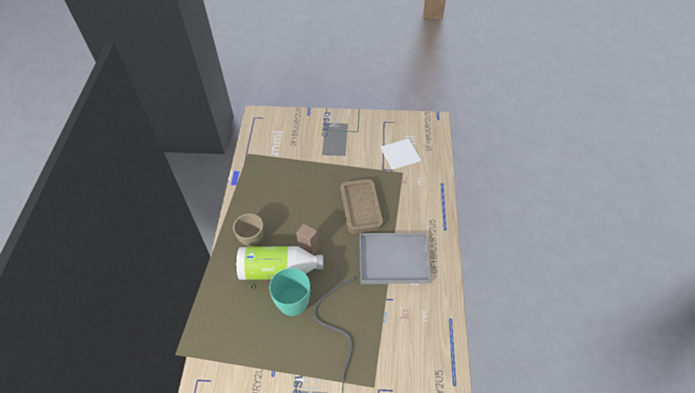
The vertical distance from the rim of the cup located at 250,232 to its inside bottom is 0.05 m.
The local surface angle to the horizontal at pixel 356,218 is 1°.
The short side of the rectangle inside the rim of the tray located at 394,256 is 0.11 m.
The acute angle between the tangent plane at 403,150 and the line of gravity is 90°.
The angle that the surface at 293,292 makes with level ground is 0°.
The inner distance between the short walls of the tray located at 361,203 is 0.12 m.
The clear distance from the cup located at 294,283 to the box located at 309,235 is 0.07 m.
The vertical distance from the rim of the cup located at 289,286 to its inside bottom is 0.07 m.
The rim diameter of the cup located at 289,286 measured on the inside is 0.08 m.
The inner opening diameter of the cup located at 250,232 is 0.06 m.
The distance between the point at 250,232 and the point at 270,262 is 0.14 m.
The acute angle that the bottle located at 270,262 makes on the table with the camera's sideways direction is 1°.
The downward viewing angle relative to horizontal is 54°.
